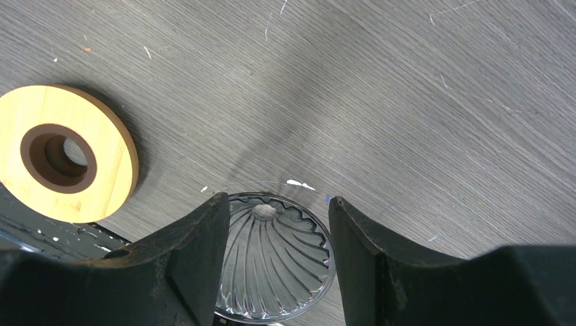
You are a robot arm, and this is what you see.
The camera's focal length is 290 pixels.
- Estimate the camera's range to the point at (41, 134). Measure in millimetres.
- roughly 231mm
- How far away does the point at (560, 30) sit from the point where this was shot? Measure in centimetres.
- roughly 21.9cm
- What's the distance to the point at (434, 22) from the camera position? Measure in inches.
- roughly 8.6in
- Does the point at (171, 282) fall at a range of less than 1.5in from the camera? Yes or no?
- no
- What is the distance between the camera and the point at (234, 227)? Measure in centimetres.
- roughly 27.9cm
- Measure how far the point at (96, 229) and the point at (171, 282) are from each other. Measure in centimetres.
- roughly 27.6cm
